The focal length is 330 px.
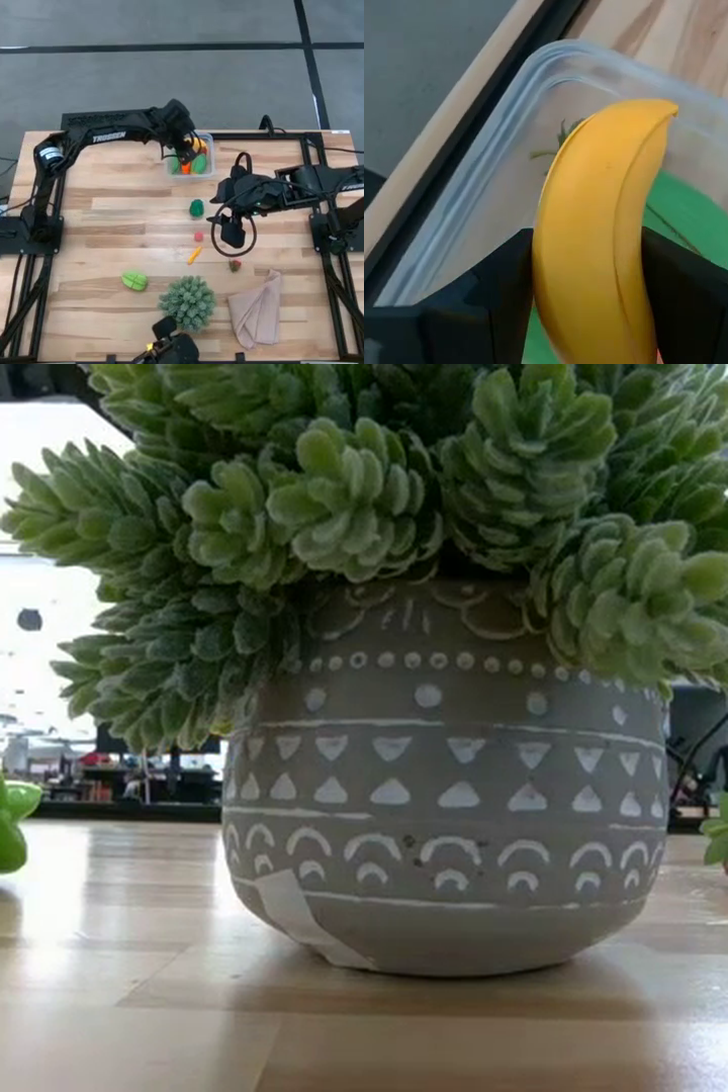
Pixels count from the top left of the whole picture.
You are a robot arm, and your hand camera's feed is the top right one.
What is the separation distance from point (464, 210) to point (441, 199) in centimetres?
1.3

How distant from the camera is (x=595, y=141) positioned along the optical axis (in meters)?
0.091

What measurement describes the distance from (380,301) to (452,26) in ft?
4.264

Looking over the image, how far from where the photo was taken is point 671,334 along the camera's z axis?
7.8 centimetres

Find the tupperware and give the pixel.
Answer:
[479,203]

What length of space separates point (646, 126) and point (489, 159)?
0.240ft

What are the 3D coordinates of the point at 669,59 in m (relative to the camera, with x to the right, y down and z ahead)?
(0.086, -0.085, 0.227)

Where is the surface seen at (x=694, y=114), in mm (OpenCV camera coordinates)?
(68, -31, 148)

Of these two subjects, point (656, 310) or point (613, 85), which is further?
point (613, 85)

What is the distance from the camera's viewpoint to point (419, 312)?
1.39 inches

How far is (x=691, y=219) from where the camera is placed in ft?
0.487

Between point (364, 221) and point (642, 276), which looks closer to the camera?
point (642, 276)

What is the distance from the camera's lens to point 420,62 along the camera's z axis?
3.881 ft

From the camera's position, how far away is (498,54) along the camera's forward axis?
21.1 centimetres

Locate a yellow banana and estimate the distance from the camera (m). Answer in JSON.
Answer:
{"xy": [605, 203], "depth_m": 0.084}

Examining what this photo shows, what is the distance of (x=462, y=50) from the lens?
46.97 inches

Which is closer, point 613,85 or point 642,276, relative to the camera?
point 642,276

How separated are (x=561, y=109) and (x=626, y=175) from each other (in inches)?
5.37

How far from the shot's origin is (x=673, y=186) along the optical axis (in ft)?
0.511
